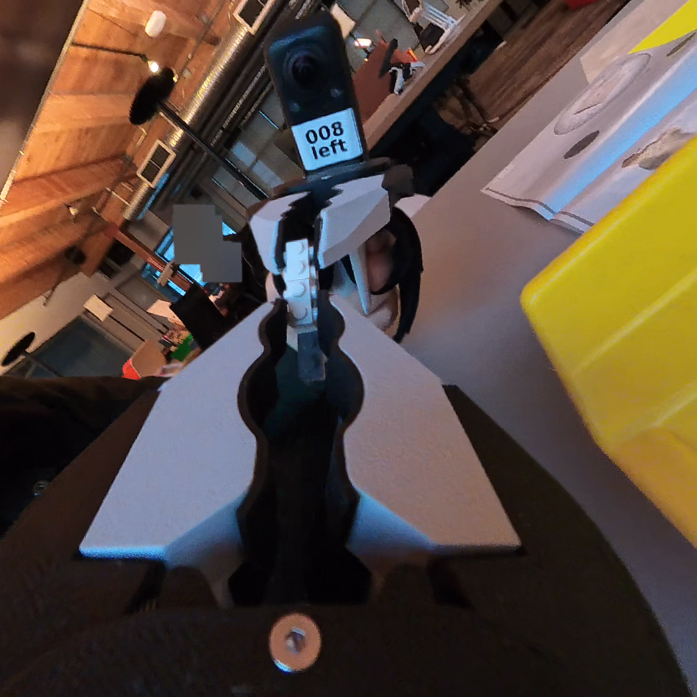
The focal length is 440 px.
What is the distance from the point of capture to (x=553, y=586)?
6.3 centimetres

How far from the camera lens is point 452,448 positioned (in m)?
0.083

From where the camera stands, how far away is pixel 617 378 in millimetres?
129

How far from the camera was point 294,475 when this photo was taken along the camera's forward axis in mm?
364

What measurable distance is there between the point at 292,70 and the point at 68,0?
306.1 centimetres

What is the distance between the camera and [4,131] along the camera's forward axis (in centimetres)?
258.0

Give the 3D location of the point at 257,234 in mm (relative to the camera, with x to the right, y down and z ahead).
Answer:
(-41, -49, 185)

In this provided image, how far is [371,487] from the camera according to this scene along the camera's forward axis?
7.4 centimetres

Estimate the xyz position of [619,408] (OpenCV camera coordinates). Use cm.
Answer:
(7.4, 1.6, 13.2)

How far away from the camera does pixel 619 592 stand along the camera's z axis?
2.51 inches

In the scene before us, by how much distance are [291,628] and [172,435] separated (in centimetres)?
4.2

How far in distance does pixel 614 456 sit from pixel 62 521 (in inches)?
5.47

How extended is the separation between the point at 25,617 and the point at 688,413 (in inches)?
6.09

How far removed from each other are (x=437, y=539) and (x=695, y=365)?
101 millimetres

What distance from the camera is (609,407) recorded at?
0.132 meters

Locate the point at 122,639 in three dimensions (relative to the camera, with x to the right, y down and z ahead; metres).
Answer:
(-0.026, 0.033, 0.049)

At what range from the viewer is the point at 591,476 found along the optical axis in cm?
19.5
